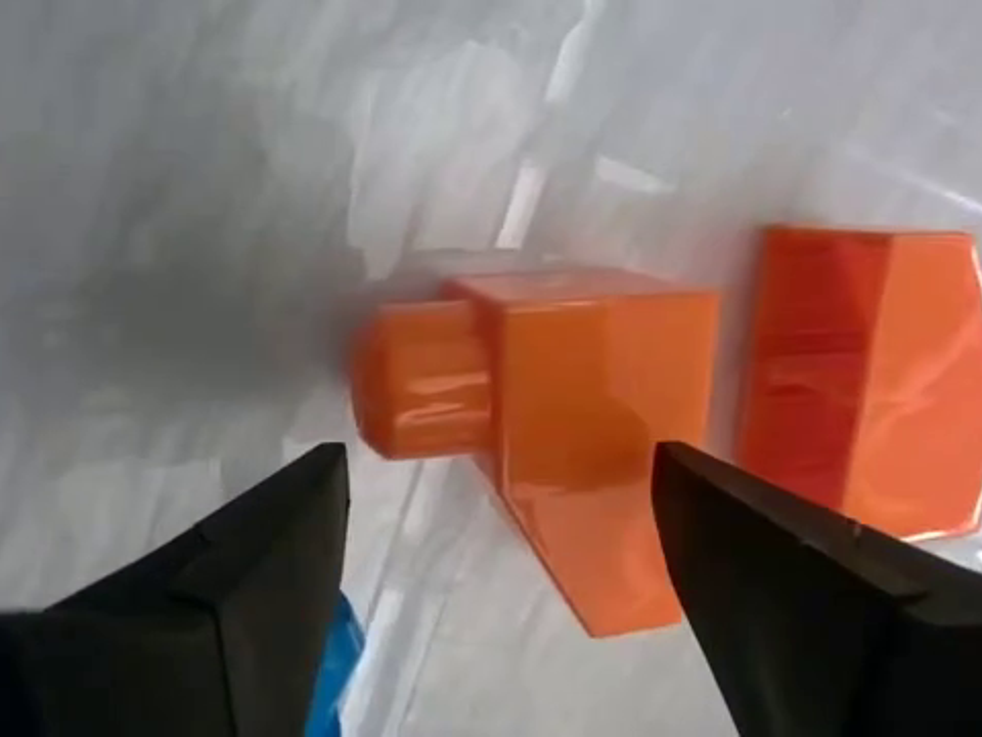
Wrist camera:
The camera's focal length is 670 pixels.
[INFO] the orange block seen at [569, 418] L/R: right
[INFO] camera depth of the orange block seen at [569, 418]: 109 mm
